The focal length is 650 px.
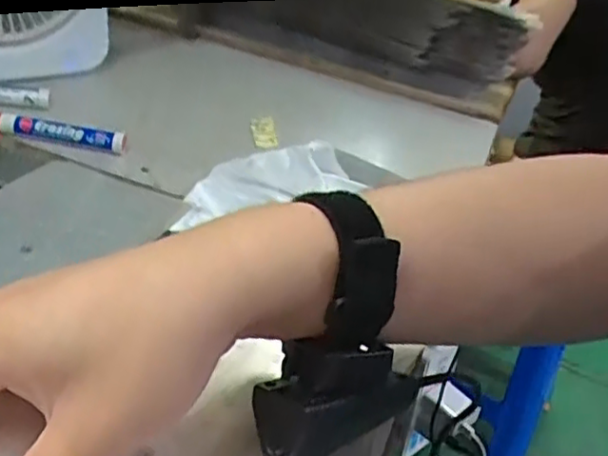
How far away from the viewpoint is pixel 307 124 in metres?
0.790

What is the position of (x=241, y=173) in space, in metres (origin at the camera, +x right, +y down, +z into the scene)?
(-0.048, -0.042, 0.502)

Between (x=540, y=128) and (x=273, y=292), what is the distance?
124.1cm

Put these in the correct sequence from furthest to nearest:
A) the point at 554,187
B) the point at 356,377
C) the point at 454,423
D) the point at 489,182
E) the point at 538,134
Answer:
1. the point at 538,134
2. the point at 454,423
3. the point at 554,187
4. the point at 489,182
5. the point at 356,377

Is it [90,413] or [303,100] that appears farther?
[303,100]

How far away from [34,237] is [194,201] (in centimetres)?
11.2

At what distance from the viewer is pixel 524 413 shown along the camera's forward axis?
4.908 ft

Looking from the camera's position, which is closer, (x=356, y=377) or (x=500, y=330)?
(x=356, y=377)

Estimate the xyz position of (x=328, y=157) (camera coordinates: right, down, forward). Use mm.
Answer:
(19, -54, 499)

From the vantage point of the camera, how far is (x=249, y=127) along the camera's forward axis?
61.2 cm

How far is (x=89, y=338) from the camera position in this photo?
0.679 ft

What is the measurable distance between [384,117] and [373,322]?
572 millimetres

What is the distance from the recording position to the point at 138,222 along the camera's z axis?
43.3 centimetres

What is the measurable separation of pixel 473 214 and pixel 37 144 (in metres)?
0.372

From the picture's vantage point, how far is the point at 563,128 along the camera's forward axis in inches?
55.83

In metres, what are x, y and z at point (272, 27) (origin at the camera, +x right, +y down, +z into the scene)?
(-0.041, -0.259, 0.844)

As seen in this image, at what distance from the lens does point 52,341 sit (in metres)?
0.206

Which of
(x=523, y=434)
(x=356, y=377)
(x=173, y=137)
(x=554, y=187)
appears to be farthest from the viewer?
(x=523, y=434)

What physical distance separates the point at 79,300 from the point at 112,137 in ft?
1.072

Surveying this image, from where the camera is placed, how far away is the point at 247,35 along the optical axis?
0.902 m

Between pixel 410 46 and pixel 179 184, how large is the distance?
40.3cm

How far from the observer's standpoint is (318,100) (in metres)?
0.767
